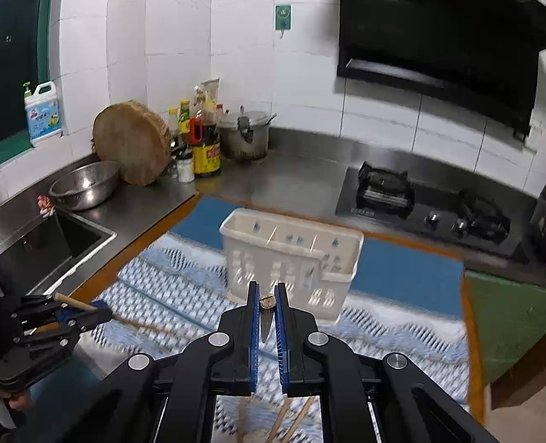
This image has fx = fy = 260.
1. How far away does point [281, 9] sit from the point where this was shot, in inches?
Approximately 33 inches.
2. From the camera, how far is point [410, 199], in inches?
It's 31 inches away.
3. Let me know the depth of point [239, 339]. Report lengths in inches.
Depth: 3 inches.
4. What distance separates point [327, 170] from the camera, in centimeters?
It's roughly 102 centimeters from the lens.
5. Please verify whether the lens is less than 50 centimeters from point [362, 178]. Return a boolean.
False
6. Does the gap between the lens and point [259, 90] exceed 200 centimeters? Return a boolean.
False
